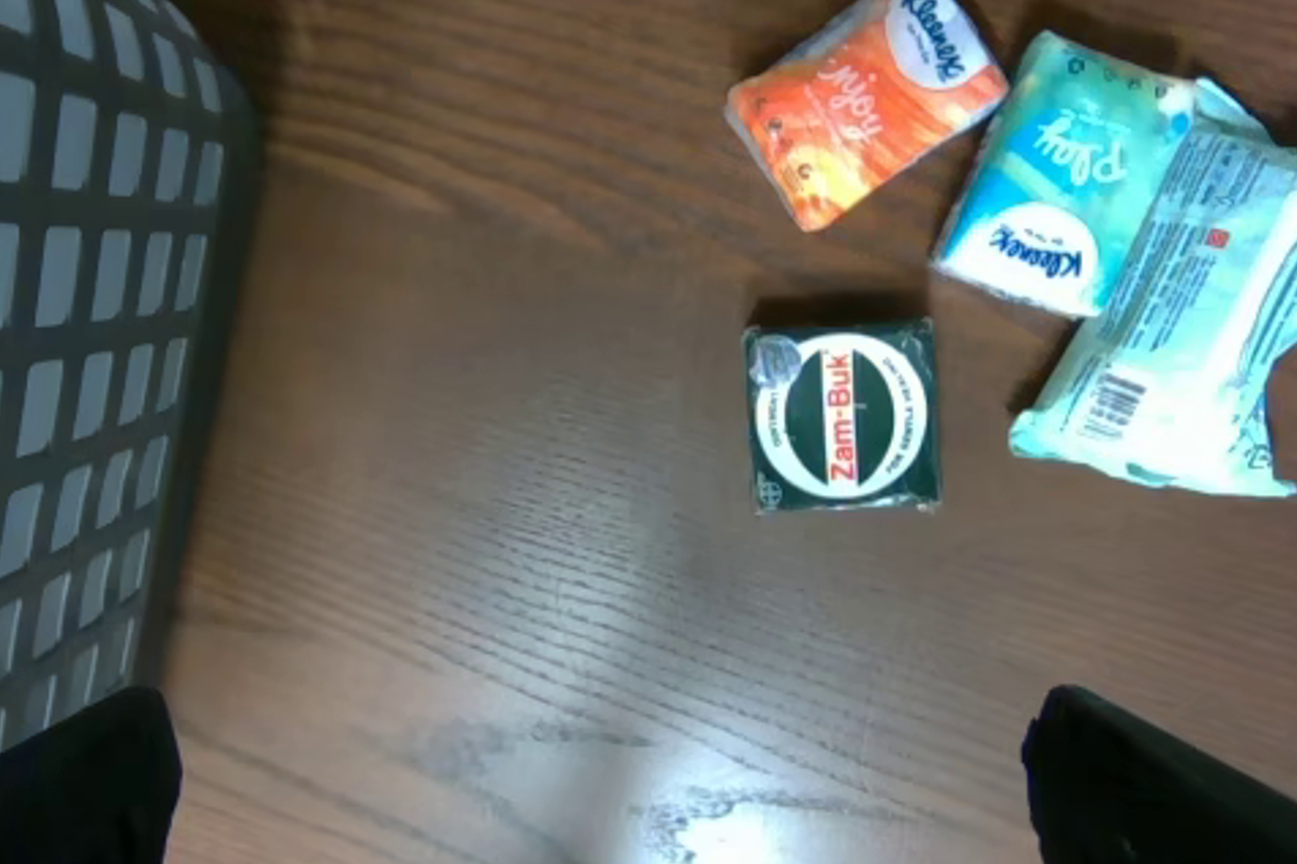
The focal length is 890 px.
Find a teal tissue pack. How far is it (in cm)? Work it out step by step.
Pixel: (1066, 178)
Edges: (1011, 299), (1117, 60)
Apparent span = √((1117 - 1011)² + (299 - 60)²) = 261 px
Actual span ≈ 7.5 cm
Distance from the camera = focal length · actual span / apparent span = 890 · 7.5 / 261 = 25.6 cm
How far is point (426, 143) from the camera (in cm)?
33.1
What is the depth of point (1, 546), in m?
0.238
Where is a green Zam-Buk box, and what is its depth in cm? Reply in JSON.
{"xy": [843, 418], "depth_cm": 29.5}
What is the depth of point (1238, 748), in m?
0.312
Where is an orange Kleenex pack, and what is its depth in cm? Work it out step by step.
Pixel: (865, 94)
Edges: (762, 165), (969, 20)
Apparent span = √((969 - 762)² + (165 - 20)²) = 253 px
Actual span ≈ 7.4 cm
Distance from the camera = focal length · actual span / apparent span = 890 · 7.4 / 253 = 26.0 cm
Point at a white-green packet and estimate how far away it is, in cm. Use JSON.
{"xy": [1213, 317], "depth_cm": 25.9}
